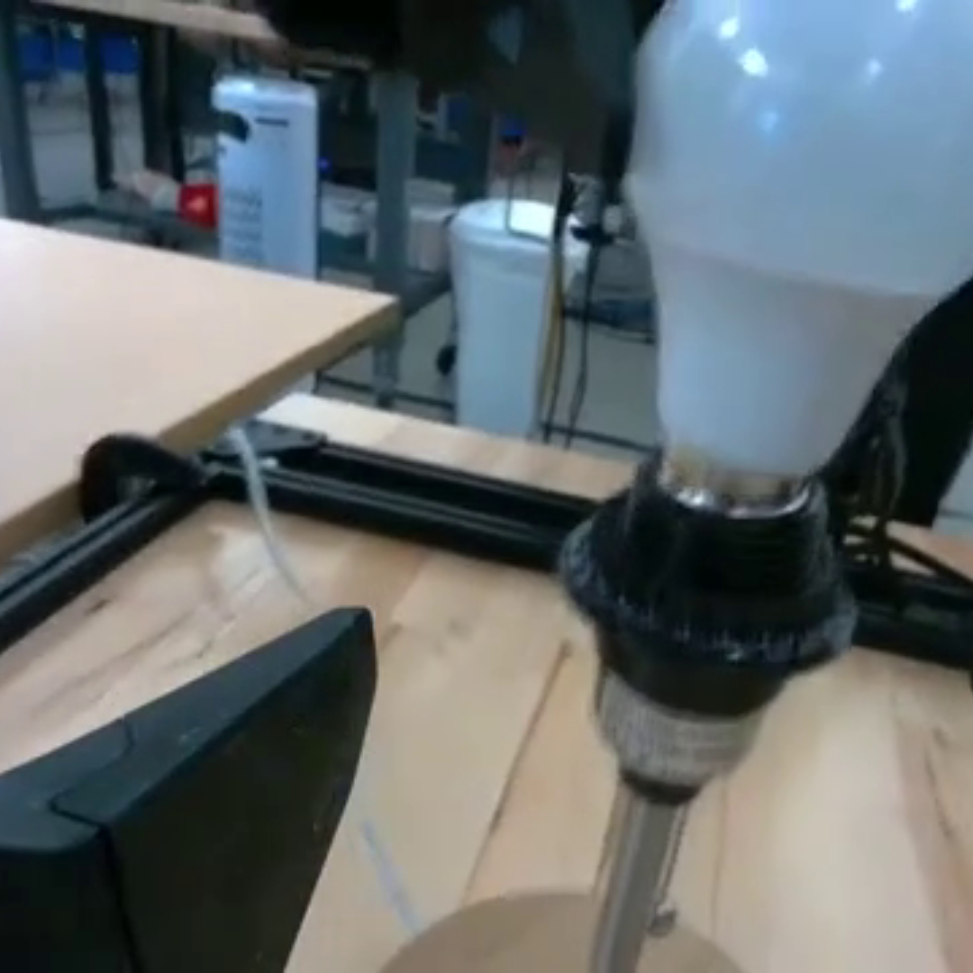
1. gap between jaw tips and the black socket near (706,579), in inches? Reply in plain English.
Roughly 1.4 inches.
